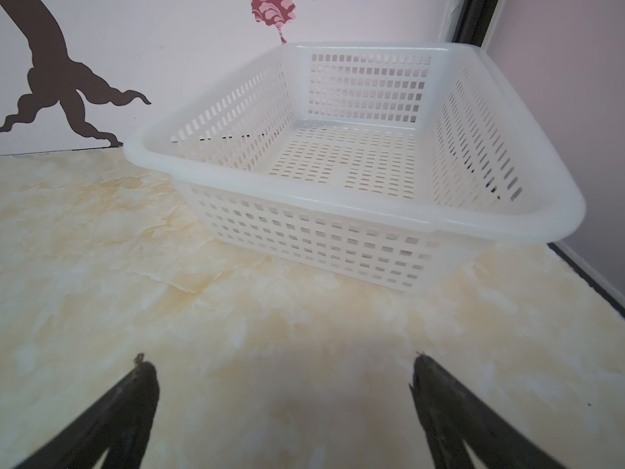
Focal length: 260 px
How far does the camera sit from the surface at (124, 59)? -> 0.36 m
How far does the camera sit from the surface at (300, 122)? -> 0.43 m
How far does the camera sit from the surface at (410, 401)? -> 0.17 m
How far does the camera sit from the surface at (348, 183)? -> 0.32 m
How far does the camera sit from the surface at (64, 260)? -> 0.23 m
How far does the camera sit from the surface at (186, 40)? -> 0.36 m
